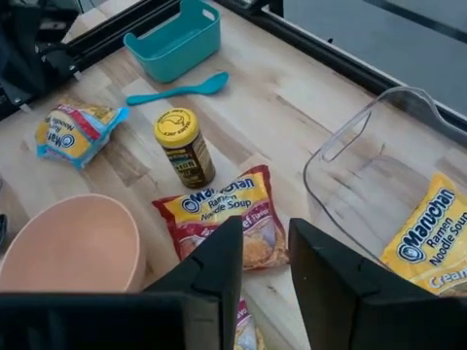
Question: If you guide a person facing the camera toward the pink bowl at (72, 242) by clock directions, with 12 straight ahead, is it closer to 9 o'clock or 3 o'clock?
Answer: 3 o'clock

Question: Quick one, camera's view: which side of the yellow-lidded jar is farther from the gripper, right or left?
Answer: left

Question: Hit the pink bowl at (72, 242) sideways toward the nearest side edge of the frame. Which way is that, left or right?
Answer: left

Question: Suppose someone nudged the yellow-lidded jar closer to the gripper. In the camera's view, would it shift left or right?
Answer: right

